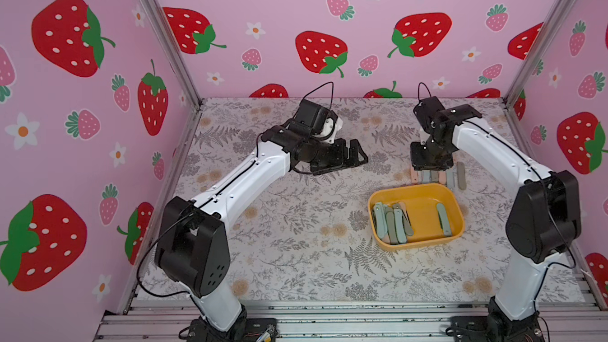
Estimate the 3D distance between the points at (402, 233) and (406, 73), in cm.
57.7
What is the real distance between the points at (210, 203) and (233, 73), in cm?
78.9
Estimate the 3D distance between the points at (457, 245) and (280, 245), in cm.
47.9
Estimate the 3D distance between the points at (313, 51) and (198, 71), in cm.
41.5
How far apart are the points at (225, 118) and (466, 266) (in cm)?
89.7
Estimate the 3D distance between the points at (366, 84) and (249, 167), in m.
0.76
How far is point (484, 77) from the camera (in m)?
1.20
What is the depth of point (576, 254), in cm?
92.5
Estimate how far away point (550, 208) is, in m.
0.54
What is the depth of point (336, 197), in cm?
98.5
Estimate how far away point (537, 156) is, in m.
1.12
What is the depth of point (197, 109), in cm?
124.8
